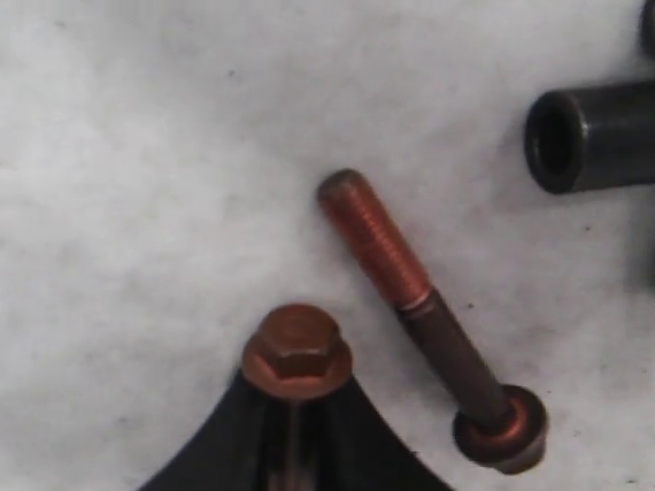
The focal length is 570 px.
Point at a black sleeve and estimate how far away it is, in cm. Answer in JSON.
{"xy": [592, 137], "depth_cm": 9.5}
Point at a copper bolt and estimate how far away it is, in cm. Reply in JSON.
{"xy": [298, 348], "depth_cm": 10.0}
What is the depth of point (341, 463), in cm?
8.2
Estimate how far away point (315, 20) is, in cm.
9.5
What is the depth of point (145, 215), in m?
0.10
